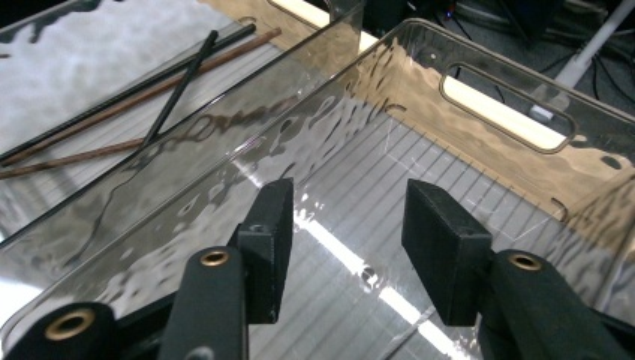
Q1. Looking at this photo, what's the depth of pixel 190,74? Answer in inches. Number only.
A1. 10.9

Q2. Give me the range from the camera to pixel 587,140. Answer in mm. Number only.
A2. 183

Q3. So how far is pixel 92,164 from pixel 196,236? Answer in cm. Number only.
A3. 13.2

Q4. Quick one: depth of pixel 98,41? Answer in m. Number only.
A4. 0.252

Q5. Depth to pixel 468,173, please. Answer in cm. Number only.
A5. 23.4

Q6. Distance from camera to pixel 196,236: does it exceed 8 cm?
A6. yep

